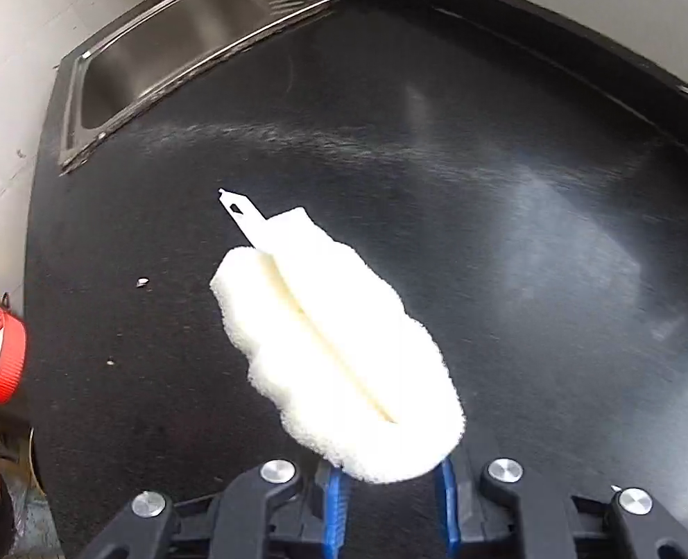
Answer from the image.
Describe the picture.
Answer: A gripper is at a cream-white foam object with a flat white handle, above a black countertop with a metal sink in the upper left corner.
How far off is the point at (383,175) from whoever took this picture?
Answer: 10.3 inches
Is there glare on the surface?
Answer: Yes, light reflects off the dark surface, mostly on the right side.
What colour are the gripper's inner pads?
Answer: The inner pads of the gripper are blue.
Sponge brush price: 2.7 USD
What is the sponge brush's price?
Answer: The sponge brush costs 2.7 USD.
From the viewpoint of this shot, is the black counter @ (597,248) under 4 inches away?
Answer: No
